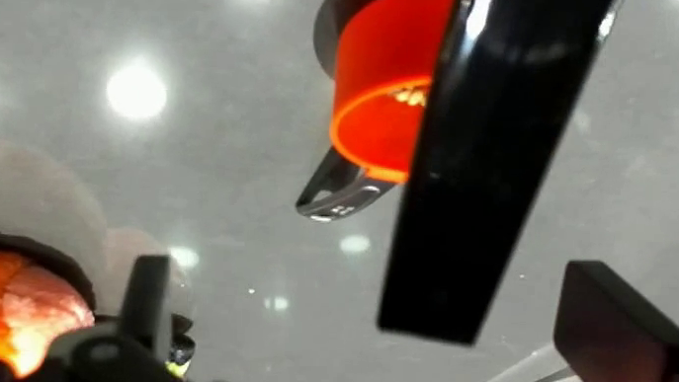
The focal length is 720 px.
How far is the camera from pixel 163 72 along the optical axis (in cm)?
23.9

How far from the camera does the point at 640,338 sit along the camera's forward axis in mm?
138

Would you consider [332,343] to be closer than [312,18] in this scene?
No

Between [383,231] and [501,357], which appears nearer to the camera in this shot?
[383,231]

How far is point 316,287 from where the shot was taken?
1.179 ft

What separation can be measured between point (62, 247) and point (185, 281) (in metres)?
0.062

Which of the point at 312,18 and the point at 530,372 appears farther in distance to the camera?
the point at 530,372

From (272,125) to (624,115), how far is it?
0.125m

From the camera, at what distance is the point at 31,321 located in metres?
0.293

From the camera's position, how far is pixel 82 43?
22.7cm

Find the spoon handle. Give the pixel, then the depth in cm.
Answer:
(510, 90), 14.1 cm

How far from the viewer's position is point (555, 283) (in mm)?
370

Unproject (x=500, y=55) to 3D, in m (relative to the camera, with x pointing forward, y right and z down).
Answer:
(0.138, 0.029, -0.025)

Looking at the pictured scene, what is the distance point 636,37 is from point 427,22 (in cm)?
8.6

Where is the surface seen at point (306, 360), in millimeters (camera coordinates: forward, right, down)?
(430, -20, 101)

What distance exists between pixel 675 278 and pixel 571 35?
0.897ft

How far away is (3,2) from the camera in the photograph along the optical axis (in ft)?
0.693

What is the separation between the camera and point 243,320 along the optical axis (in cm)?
38.5
